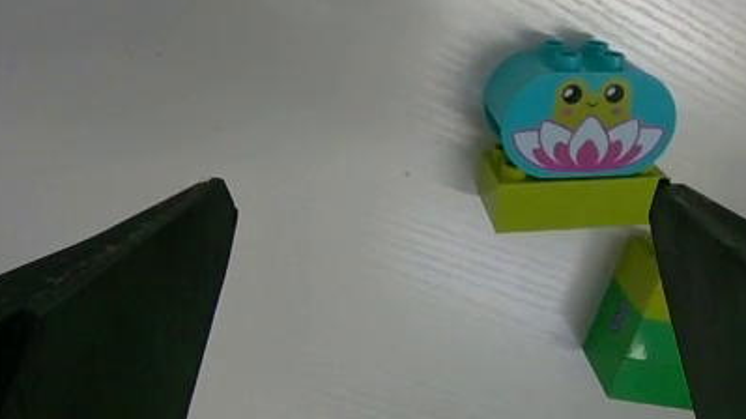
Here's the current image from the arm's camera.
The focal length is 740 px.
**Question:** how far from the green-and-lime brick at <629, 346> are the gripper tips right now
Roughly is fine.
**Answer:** 7 inches

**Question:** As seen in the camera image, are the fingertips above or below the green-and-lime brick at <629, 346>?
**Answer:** above

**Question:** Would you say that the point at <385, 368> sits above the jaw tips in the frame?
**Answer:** no

